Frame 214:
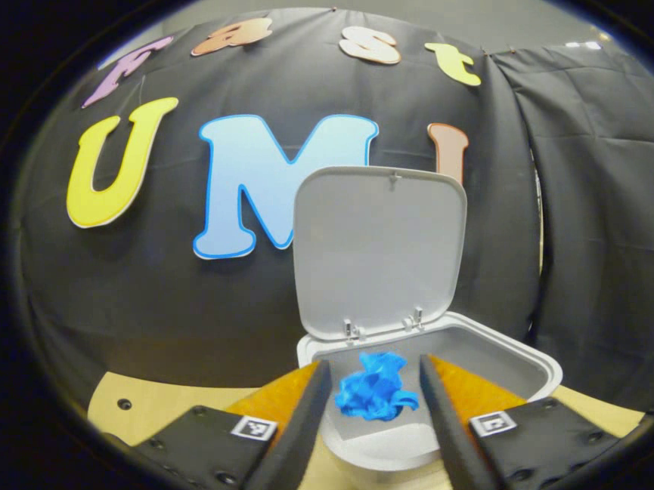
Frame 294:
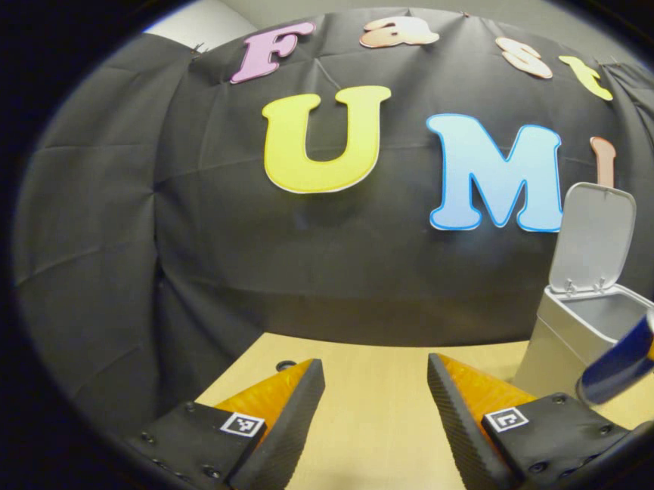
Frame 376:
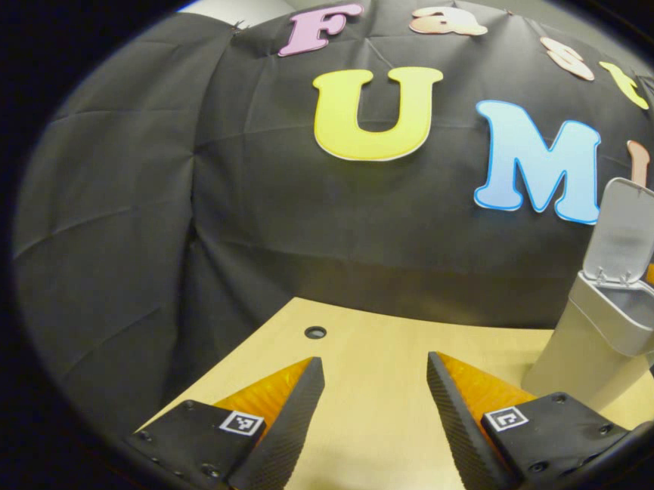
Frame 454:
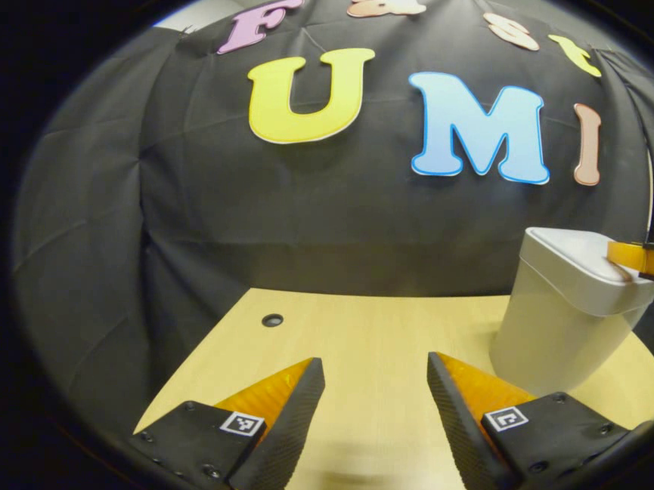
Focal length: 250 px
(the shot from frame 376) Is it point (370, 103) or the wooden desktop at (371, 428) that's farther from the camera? point (370, 103)
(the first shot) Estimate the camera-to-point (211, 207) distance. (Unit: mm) 420 mm
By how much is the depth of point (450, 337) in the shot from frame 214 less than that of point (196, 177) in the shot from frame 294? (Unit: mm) 427 mm
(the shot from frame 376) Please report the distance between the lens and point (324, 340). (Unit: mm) 589 mm
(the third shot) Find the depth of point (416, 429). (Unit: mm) 292 mm
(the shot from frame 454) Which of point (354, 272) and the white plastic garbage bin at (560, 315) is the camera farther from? point (354, 272)
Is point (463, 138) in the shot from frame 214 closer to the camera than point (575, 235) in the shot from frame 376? nope
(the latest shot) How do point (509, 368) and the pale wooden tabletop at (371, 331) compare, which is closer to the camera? point (509, 368)
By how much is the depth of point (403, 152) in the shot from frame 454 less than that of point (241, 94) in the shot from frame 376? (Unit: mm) 188 mm
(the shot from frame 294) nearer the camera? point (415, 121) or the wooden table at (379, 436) the wooden table at (379, 436)
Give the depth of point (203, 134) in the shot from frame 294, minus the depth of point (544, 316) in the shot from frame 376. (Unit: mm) 258 mm
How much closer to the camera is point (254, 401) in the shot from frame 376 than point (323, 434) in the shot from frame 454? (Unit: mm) 195 mm
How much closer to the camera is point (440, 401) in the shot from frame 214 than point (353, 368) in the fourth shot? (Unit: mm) 362 mm
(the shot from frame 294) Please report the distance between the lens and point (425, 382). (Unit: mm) 451 mm
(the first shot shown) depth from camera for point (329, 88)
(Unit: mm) 437 mm
